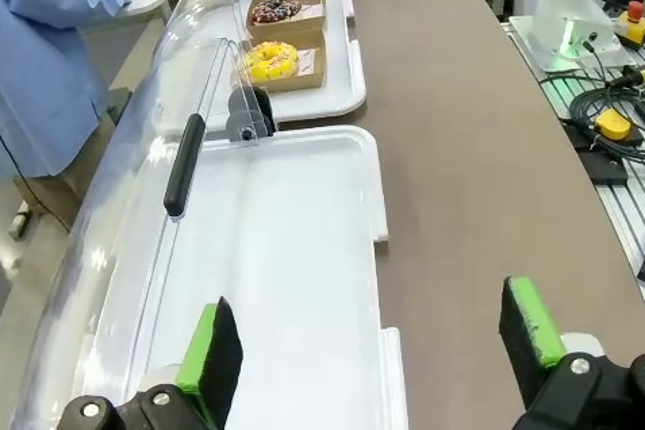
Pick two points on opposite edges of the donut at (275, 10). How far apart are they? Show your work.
Real size ≈ 8.4 cm
Opposite edges: (253, 10), (299, 10)
Apparent size = 299 - 253 = 46 px
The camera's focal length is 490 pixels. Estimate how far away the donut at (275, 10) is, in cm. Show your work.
Depth = focal length × real size / apparent size = 490 × 8.4 / 46 = 89.5 cm
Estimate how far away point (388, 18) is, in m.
0.863
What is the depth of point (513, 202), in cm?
51.9
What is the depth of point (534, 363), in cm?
10.1
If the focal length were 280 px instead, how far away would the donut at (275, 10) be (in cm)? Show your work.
Depth = focal length × real size / apparent size = 280 × 8.4 / 46 = 51.1 cm
